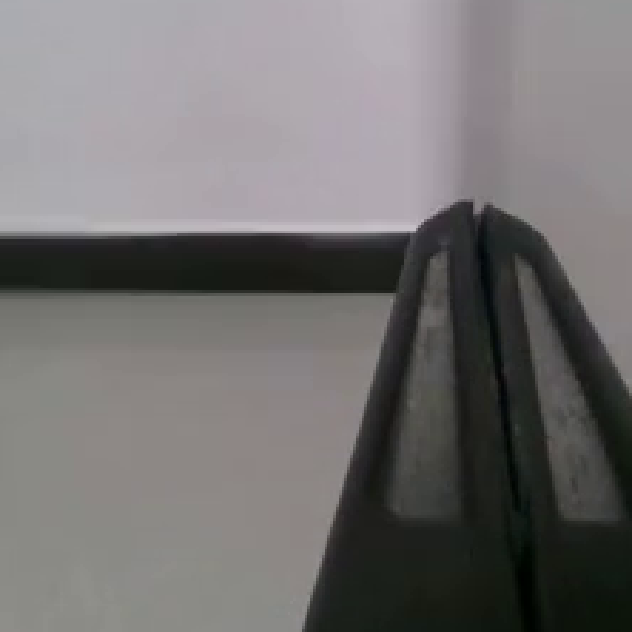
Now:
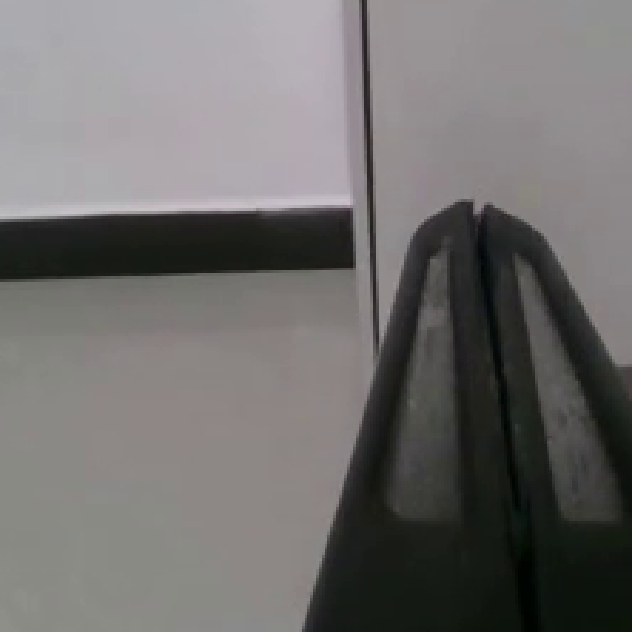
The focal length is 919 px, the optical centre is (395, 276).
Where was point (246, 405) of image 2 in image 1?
[330, 422]
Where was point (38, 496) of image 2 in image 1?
[132, 500]
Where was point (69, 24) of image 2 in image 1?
[181, 52]
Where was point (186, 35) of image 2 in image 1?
[289, 66]
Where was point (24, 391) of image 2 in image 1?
[118, 399]
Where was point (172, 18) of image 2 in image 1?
[277, 49]
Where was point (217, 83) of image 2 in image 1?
[316, 112]
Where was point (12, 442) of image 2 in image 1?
[108, 447]
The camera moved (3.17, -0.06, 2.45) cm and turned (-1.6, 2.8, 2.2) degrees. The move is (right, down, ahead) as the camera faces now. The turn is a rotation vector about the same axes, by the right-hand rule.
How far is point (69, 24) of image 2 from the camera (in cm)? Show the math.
Same point in image 1: (181, 52)
Lens distortion: small
Without the rotation = (181, 52) rotated by (1.6, -2.8, -2.2) degrees = (122, 31)
Parallax in x = 122 - 69 = 53 px
Pixels from centre = 122 - 395 = -273 px
Depth = (focal length * move right - pixels from centre * move ahead) / parallax = (919 * 3.17 - (-273) * 2.45) / 53 = (2913.23 - (-668.85)) / 53 = 3582.08 / 53 = 67.6 cm
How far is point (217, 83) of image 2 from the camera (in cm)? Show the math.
Same point in image 1: (316, 112)
Lens distortion: small
Without the rotation = (316, 112) rotated by (1.6, -2.8, -2.2) degrees = (263, 88)
Parallax in x = 263 - 217 = 46 px
Pixels from centre = 263 - 395 = -132 px
Depth = (focal length * move right - pixels from centre * move ahead) / parallax = (919 * 3.17 - (-132) * 2.45) / 46 = (2913.23 - (-323.4)) / 46 = 3236.63 / 46 = 70.4 cm
